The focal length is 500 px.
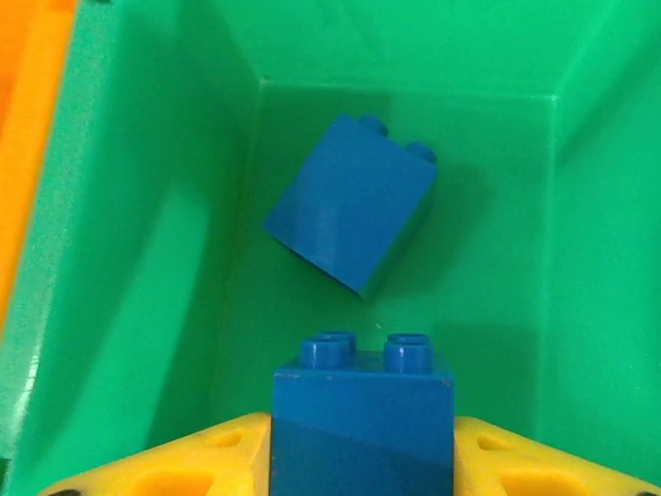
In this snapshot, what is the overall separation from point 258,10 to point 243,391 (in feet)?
0.366

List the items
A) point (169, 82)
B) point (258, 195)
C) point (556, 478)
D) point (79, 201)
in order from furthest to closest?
point (258, 195)
point (169, 82)
point (79, 201)
point (556, 478)

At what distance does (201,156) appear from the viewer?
13.6 cm

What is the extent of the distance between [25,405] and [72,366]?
0.011 m

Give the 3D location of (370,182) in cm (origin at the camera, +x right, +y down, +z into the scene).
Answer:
(1.0, -1.7, 12.8)

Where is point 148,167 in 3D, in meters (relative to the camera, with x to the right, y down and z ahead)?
(-0.040, -0.018, 0.111)

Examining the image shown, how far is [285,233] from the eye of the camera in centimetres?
13.0

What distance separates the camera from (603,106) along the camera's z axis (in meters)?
0.115

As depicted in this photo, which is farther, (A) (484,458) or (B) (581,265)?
(B) (581,265)

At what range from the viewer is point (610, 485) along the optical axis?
6.3 centimetres

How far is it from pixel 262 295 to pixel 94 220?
7.2cm

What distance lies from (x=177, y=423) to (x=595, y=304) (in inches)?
4.27

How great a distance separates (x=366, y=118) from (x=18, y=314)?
0.095 metres

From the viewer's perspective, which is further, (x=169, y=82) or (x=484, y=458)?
(x=169, y=82)

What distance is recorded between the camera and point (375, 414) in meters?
0.083

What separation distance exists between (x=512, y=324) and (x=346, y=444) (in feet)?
0.273

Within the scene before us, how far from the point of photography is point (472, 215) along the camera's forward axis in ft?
0.510

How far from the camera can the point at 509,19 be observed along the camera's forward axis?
0.409ft

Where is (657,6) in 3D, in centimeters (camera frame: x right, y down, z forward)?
(6.2, -4.6, 9.1)

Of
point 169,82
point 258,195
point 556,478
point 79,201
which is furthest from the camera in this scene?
point 258,195

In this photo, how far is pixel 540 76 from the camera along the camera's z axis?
14.8cm

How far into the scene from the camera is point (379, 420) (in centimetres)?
8.3

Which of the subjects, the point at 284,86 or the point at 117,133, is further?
the point at 284,86
